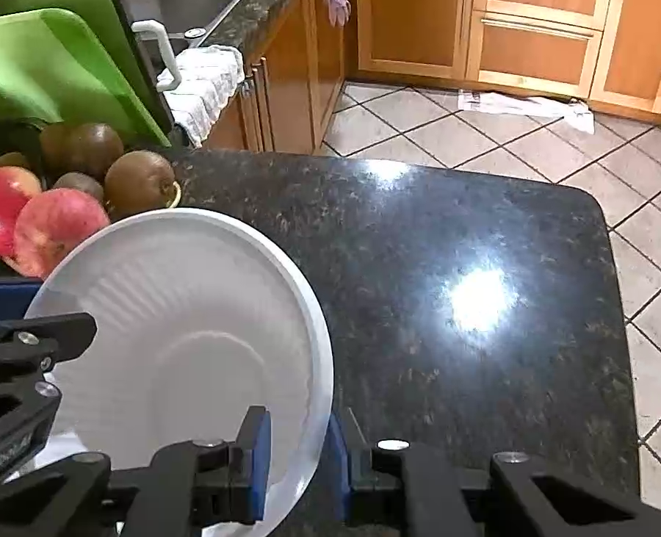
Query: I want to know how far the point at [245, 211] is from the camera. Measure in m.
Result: 0.497 m
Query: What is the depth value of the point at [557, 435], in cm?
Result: 34.0 cm
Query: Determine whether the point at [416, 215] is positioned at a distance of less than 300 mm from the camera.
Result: no
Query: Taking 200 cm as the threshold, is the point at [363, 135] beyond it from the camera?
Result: yes
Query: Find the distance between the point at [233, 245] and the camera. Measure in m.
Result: 0.187 m
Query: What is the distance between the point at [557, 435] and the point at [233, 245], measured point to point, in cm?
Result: 27.2 cm
